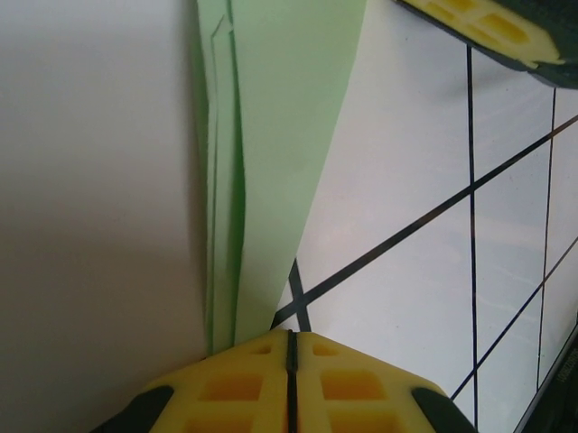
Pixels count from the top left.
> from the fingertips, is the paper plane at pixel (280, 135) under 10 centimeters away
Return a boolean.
True
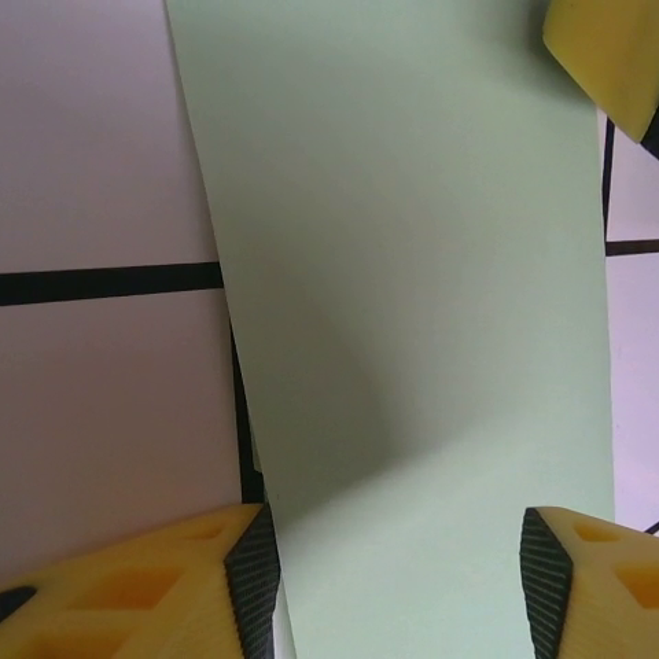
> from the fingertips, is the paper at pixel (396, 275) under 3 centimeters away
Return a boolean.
False
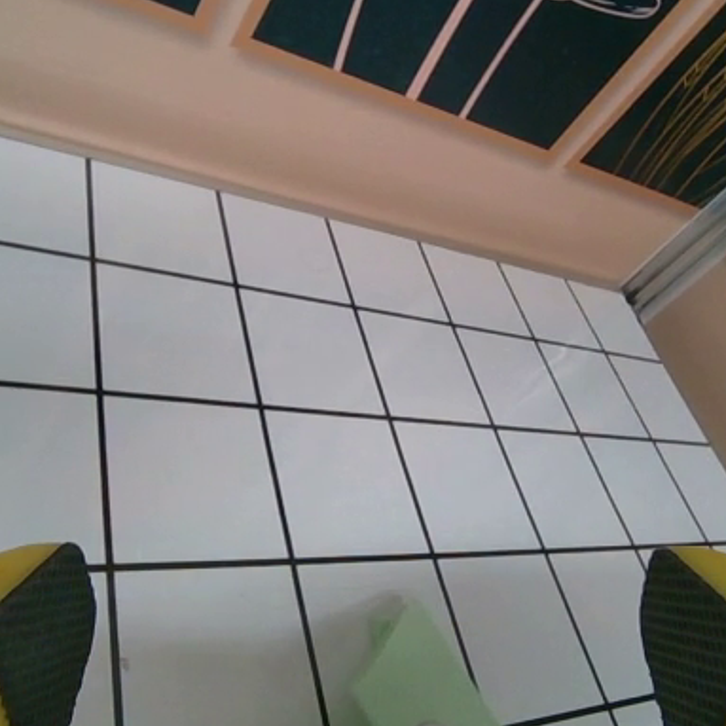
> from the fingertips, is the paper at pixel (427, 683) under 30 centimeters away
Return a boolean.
False
